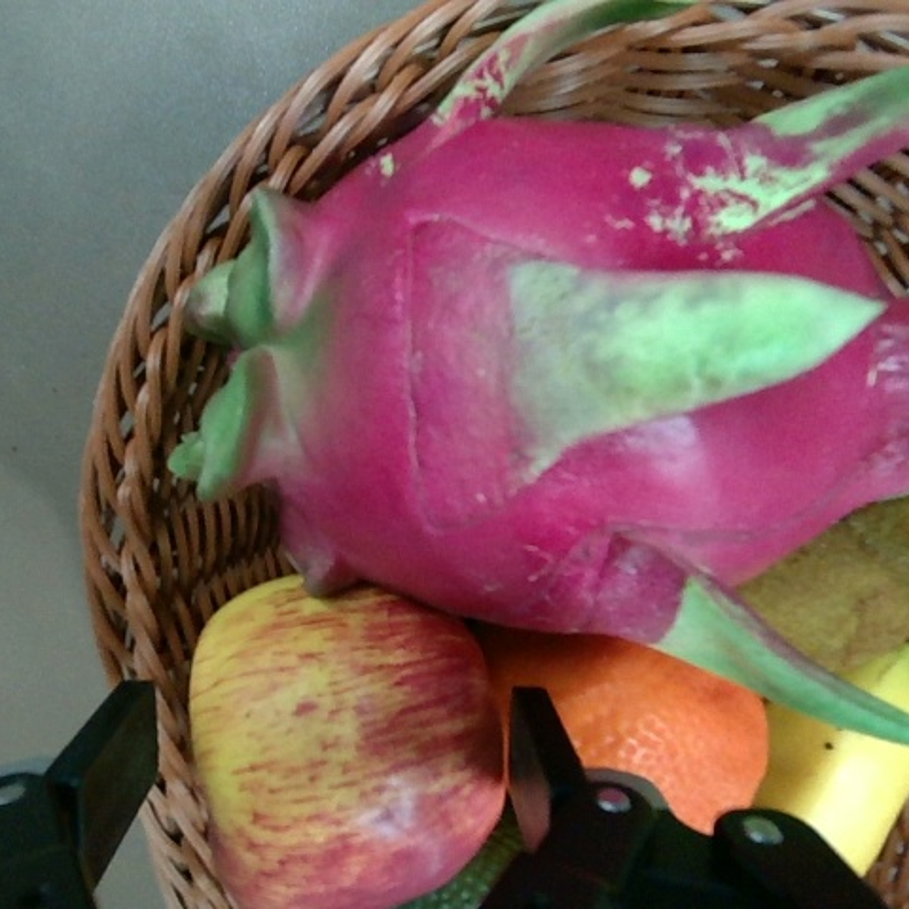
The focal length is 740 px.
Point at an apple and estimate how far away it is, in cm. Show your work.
Position in the image: (349, 756)
Endpoints: (192, 742), (500, 742)
Apparent span = 500 - 192 = 308 px
Physical span: about 5.9 cm
Depth = focal length * physical span / apparent span = 740 * 5.9 / 308 = 14.2 cm
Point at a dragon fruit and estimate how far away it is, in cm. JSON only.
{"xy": [565, 374], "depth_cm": 9.4}
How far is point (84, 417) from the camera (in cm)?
21.6
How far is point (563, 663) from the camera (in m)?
0.161
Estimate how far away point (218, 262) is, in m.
0.146
